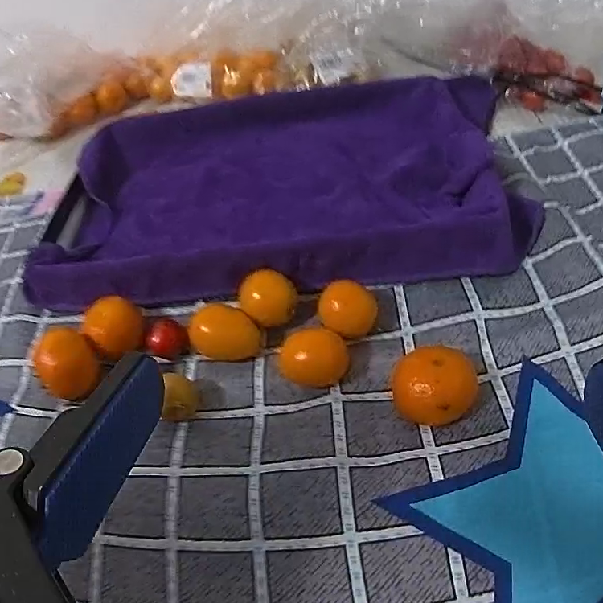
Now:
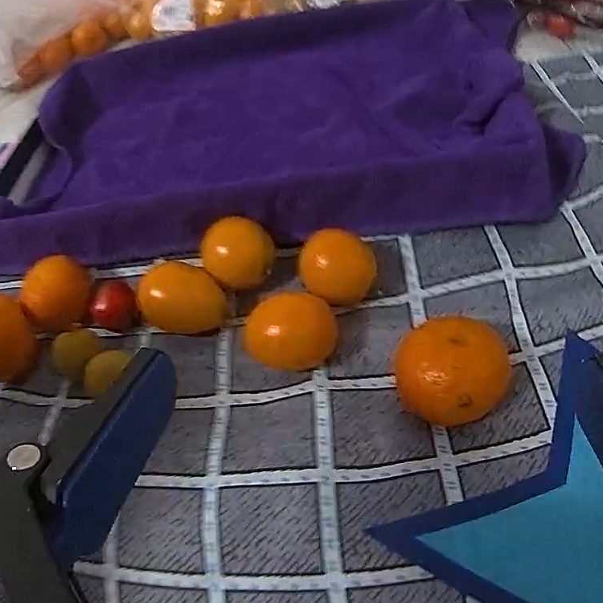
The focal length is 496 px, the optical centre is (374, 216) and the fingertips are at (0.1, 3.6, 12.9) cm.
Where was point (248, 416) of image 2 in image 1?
[280, 421]
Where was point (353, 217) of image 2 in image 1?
[359, 271]
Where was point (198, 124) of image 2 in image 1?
[224, 187]
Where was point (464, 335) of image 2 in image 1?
[443, 358]
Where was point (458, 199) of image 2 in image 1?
[441, 257]
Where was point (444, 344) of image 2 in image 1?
[428, 364]
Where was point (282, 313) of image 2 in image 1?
[305, 344]
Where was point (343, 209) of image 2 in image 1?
[351, 265]
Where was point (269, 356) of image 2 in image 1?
[296, 376]
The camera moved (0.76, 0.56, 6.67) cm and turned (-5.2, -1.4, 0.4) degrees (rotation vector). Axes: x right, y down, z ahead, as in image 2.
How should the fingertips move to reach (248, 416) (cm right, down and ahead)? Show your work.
Match in image 1: (280, 421)
Lens distortion: significant, but it mostly cancels in the depth
Corrected for the turn = (280, 421) rotated by (5.2, 1.4, -0.4) degrees = (297, 370)
Shift in x = 297 − 248 = 49 px
Pixels from centre = 297 − 374 = -77 px
Depth = (focal length × move right − pixels from centre × move ahead) / shift = (496 × 0.76 − (-77) × 6.67) / 49 = (376.96 − (-513.59)) / 49 = 890.55 / 49 = 18.2 cm
Right of the camera ≈ -5.0 cm
Down from the camera ≈ 8.0 cm
From the fingertips = (right, down, depth) − fingertips = (-5.0, 8.0, 18.2) − (0.1, 3.6, 12.9) = (-5.1, 4.4, 5.3) cm
Would closing now pinch that exact spot? no
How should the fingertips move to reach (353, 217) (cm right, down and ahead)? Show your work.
Match in image 1: (359, 271)
Lens distortion: small
Corrected for the turn = (359, 271) rotated by (5.2, 1.4, -0.4) degrees = (371, 226)
Shift in x = 371 − 353 = 18 px
Pixels from centre = 371 − 374 = -3 px
Depth = (focal length × move right − pixels from centre × move ahead) / shift = (496 × 0.76 − (-3) × 6.67) / 18 = (376.96 − (-20.01)) / 18 = 396.97 / 18 = 22.1 cm
Right of the camera = (x − centre x) × depth / focal length = (353 − 374) × 22.1 / 496 = -0.9 cm
Down from the camera = (y − centre y) × depth / focal length = (217 − 216) × 22.1 / 496 = 0.0 cm
From the fingertips = (right, down, depth) − fingertips = (-0.9, 0.0, 22.1) − (0.1, 3.6, 12.9) = (-1.0, -3.6, 9.2) cm
Would closing now pinch that exact spot? no
